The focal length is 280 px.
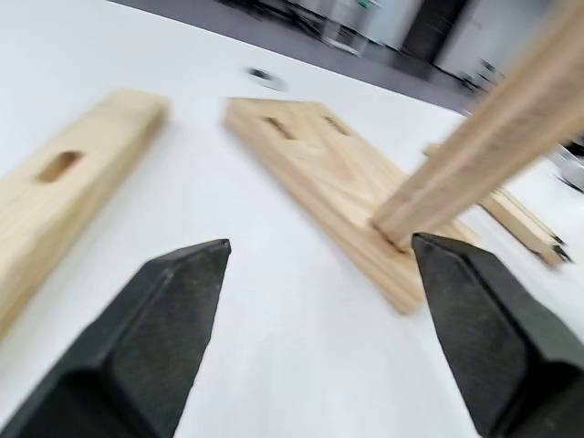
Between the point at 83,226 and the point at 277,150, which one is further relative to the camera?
the point at 277,150

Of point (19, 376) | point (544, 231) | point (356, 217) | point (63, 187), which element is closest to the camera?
point (19, 376)

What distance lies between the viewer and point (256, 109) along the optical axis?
0.267m

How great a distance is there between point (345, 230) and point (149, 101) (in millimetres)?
188

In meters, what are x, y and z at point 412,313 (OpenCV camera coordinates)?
(0.080, 0.061, 0.209)

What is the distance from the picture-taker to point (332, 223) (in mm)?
219

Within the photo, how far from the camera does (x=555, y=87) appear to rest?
11.4cm

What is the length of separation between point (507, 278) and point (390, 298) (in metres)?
0.146

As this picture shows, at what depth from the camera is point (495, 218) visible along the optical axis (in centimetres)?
37.7

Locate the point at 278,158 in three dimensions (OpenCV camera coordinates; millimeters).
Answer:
(-25, -66, 241)

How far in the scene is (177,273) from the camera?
0.067 meters

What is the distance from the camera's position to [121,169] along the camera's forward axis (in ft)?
0.589

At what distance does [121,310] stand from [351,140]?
0.966 feet

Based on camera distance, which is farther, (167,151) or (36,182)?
(167,151)

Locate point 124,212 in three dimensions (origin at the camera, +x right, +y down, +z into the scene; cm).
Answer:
(-11.1, -1.3, 16.8)

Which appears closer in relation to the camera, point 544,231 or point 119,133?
point 119,133

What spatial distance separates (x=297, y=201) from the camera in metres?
0.239

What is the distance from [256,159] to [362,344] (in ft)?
0.601

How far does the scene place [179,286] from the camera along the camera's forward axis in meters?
0.067

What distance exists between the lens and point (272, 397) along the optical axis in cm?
13.1

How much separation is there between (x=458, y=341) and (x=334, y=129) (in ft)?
0.936

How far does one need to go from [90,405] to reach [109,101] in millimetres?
232

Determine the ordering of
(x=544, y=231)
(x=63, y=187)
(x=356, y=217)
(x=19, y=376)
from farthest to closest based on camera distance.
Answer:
(x=544, y=231) → (x=356, y=217) → (x=63, y=187) → (x=19, y=376)
